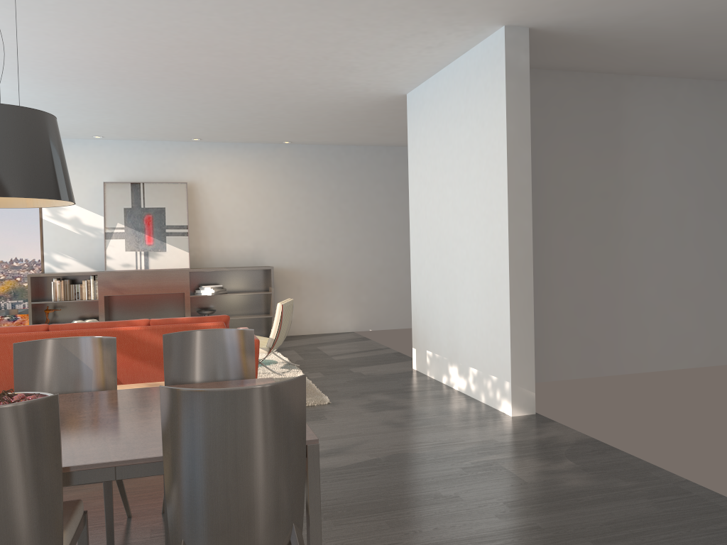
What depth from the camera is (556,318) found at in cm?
641

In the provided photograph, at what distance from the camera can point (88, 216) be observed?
947cm

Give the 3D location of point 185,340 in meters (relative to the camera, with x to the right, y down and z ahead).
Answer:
(-0.96, 0.40, 3.40)

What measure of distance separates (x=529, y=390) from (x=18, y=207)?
12.9 ft

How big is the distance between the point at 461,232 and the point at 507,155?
106 centimetres

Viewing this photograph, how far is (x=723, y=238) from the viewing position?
22.9 feet

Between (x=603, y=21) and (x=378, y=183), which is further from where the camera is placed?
(x=378, y=183)

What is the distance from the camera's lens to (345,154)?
1058 centimetres

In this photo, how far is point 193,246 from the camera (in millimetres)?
9913

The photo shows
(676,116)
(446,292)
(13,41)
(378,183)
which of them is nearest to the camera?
(13,41)

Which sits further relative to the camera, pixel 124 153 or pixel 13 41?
pixel 124 153

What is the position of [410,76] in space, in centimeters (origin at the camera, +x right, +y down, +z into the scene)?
(48, -195, 646)

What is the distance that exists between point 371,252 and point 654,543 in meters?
8.09

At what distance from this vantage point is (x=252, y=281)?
1003 centimetres

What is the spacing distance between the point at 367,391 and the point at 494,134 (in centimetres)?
270

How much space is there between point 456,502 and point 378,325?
7402 millimetres

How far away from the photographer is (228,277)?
9.93 m

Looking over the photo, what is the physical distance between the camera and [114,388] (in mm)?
3204

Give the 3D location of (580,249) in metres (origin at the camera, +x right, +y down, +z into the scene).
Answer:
(2.23, -0.18, 6.47)

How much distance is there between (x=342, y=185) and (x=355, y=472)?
7.19 metres

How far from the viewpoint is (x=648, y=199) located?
6.69 meters

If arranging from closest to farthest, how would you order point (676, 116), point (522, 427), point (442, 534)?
point (442, 534) < point (522, 427) < point (676, 116)

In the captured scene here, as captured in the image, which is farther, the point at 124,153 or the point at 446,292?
the point at 124,153
